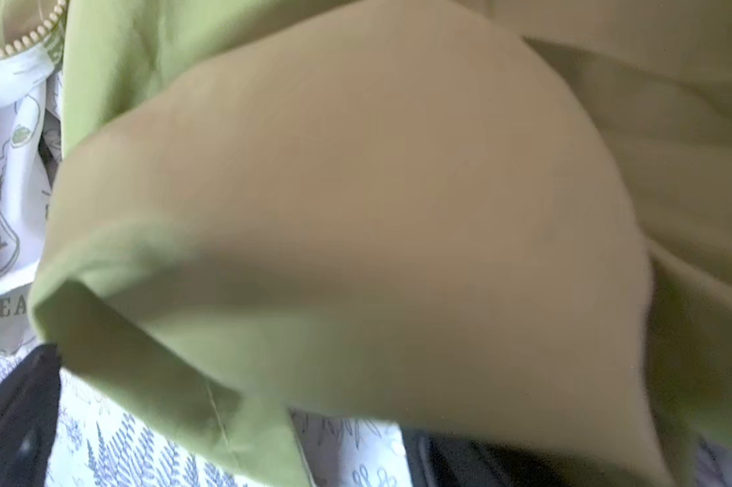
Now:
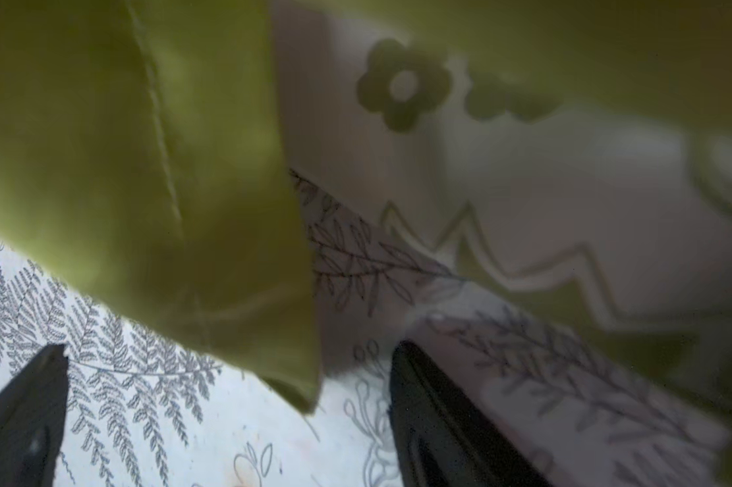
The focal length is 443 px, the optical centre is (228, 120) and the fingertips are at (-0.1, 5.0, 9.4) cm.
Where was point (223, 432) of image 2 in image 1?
out of view
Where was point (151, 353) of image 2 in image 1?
out of view
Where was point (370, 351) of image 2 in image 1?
[362, 475]
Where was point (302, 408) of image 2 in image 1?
out of view
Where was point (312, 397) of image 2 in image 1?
out of view
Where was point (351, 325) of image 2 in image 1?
[347, 455]
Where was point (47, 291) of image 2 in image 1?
[139, 447]
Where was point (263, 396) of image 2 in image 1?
out of view
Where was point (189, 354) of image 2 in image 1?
out of view
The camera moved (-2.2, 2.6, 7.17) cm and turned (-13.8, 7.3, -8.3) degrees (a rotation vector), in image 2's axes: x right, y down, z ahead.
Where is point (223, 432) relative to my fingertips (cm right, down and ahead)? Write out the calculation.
Same point in image 1: out of view, so can't triangulate
Depth by eye ≈ 13.1 cm
Right of the camera ≈ -0.2 cm
Down from the camera ≈ 8.6 cm
From the fingertips = (right, down, depth) − fingertips = (-0.2, 8.6, 13.1) − (-0.1, 5.0, 9.4) = (-0.1, 3.6, 3.7) cm
If I closed now, would that point be between the fingertips? no
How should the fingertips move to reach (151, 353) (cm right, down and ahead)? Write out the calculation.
Same point in image 1: out of view, so can't triangulate
Depth by eye ≈ 14.9 cm
Right of the camera ≈ -2.6 cm
Down from the camera ≈ 7.4 cm
From the fingertips = (right, down, depth) − fingertips = (-2.6, 7.4, 14.9) − (-0.1, 5.0, 9.4) = (-2.5, 2.4, 5.5) cm
If I closed now, would that point be between the fingertips? no
